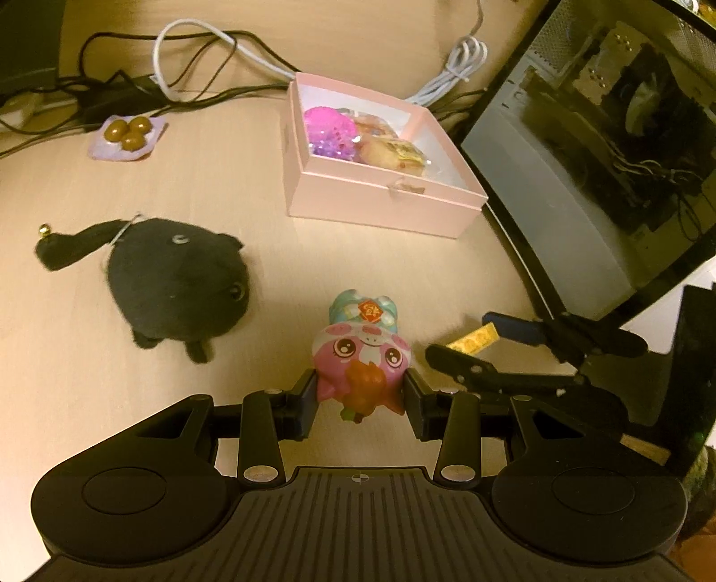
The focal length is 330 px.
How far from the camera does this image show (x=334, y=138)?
0.325m

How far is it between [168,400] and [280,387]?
0.074m

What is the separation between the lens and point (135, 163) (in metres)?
0.257

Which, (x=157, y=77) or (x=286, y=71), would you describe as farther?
(x=286, y=71)

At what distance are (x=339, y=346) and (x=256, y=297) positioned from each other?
113 mm

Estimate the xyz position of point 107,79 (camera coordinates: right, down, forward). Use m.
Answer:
(-0.322, -0.281, 0.274)

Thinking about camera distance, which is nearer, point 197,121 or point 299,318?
point 299,318

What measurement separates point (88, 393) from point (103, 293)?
0.241ft

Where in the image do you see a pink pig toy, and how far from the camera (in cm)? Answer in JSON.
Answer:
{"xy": [360, 358], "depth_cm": 14.5}

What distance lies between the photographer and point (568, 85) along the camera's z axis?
29.5 centimetres

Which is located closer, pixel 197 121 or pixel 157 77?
pixel 157 77

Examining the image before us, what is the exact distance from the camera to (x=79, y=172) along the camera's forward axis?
0.226m

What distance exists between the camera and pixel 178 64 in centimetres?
30.6

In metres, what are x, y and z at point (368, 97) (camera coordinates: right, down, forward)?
(0.014, -0.256, 0.379)

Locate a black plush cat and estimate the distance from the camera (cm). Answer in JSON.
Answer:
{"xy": [179, 278], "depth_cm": 15.6}

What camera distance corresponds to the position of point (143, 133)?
0.270 meters

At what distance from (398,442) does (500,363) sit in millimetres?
137

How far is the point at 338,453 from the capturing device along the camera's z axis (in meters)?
0.202

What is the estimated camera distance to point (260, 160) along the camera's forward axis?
0.320 metres
